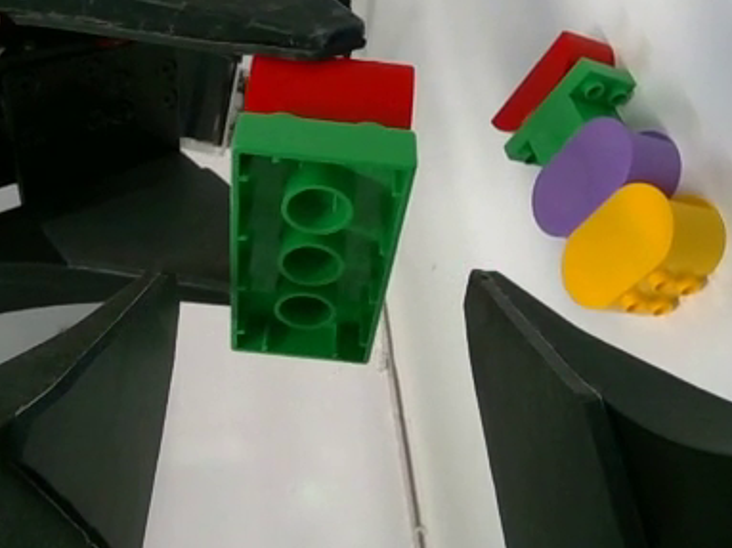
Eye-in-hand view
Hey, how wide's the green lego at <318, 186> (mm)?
31 millimeters or so.

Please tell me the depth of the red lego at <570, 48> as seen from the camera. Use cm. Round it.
It's roughly 36 centimeters from the lens.

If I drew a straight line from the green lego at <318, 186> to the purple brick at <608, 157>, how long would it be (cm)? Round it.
I'd say 23 centimeters.

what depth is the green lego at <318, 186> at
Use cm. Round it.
13 centimeters.

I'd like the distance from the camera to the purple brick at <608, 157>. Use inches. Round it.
The depth is 13 inches.

